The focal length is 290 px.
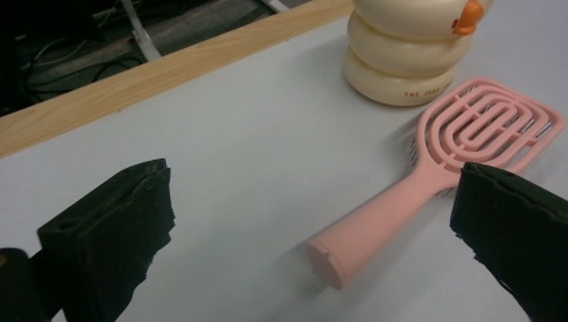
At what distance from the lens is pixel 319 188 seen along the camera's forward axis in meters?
0.219

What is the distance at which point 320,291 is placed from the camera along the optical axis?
6.92 inches

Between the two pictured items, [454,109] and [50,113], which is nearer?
[454,109]

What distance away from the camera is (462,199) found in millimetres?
85

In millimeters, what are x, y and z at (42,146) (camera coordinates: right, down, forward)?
(-217, -13, 258)

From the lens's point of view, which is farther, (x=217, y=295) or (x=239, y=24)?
(x=239, y=24)

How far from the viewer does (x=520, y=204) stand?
0.224ft

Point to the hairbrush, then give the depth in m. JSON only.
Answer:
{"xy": [429, 175], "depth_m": 0.193}

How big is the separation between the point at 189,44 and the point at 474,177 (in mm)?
1651

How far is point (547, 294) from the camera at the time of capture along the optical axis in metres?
0.065

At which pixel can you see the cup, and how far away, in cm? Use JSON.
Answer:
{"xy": [409, 54], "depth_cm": 22.2}

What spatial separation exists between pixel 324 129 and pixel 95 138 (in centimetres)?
20.6

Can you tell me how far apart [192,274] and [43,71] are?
1.718m

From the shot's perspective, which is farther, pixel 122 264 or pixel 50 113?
pixel 50 113

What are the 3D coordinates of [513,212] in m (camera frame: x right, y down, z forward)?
(0.056, 0.012, 0.070)

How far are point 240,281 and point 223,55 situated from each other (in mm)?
278

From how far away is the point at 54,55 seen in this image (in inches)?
57.92

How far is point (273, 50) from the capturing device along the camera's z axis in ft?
1.085

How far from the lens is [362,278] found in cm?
17.9
